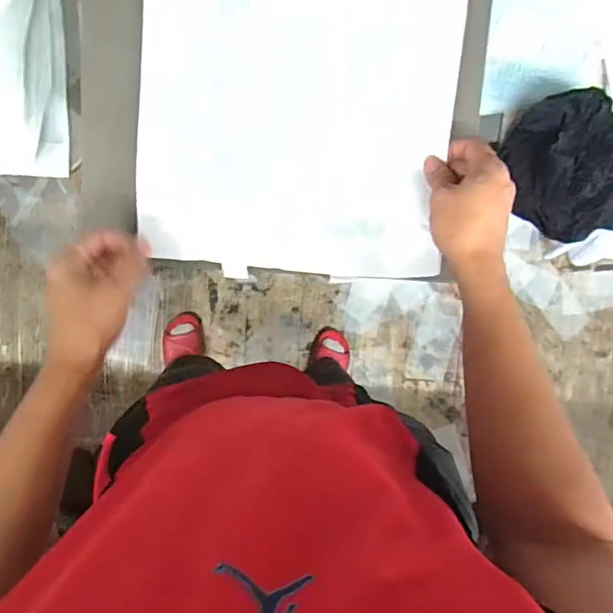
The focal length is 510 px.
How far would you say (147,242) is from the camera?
1.575ft

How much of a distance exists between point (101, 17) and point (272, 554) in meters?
0.505

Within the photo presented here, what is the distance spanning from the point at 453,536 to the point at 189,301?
1.184 meters

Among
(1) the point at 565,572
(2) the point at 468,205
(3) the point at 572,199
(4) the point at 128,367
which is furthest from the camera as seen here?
(4) the point at 128,367

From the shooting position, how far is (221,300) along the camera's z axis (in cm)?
137.9

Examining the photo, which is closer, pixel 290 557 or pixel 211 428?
pixel 290 557

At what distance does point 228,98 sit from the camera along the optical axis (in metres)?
0.541

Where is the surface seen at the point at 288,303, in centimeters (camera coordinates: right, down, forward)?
(-5.6, -0.1, 139.4)

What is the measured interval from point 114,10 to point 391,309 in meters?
1.076

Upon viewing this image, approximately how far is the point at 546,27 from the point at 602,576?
2.043ft

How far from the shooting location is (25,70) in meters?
0.574

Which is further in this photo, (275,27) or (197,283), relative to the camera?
(197,283)

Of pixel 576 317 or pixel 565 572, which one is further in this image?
pixel 576 317

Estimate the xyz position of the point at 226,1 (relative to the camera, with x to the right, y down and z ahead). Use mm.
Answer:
(-81, -290, 533)

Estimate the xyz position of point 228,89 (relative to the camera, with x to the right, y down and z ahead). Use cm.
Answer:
(-8.2, -21.3, 54.0)

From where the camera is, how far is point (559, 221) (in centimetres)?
67.6

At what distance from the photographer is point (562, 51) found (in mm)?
679

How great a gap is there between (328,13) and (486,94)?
0.236m

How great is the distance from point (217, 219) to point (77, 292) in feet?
0.574

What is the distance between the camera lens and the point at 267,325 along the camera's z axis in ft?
4.547

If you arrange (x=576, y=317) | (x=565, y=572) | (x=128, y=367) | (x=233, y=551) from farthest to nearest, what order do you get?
(x=576, y=317), (x=128, y=367), (x=565, y=572), (x=233, y=551)

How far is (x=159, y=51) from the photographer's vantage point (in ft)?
1.653

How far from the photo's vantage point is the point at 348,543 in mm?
241
